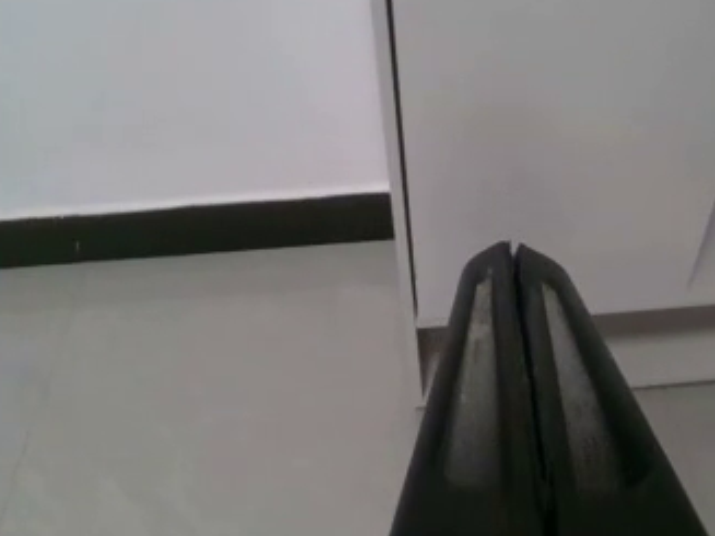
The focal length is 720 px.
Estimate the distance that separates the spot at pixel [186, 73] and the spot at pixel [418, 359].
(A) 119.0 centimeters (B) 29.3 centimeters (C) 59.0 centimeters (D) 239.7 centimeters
B

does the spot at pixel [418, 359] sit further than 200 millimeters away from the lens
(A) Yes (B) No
A

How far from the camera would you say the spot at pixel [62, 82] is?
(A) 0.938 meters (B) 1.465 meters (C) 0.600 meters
C

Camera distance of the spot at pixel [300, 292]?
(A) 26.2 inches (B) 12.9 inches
A

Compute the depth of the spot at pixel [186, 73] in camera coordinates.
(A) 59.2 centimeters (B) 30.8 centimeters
A

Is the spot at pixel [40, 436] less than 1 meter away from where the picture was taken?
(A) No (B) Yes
B

